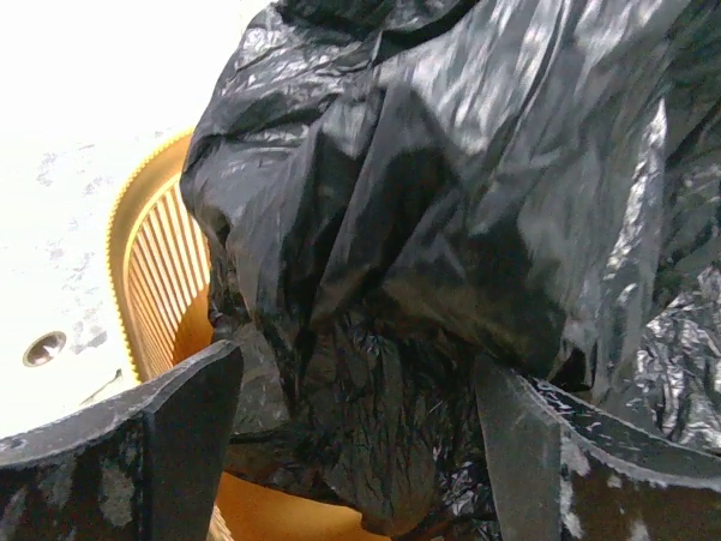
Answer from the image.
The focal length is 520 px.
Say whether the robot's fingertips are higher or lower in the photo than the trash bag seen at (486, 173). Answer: Lower
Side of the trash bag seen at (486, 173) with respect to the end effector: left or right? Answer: Right
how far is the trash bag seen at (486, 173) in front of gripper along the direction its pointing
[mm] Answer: 7 mm
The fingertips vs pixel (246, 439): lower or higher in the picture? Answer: Higher
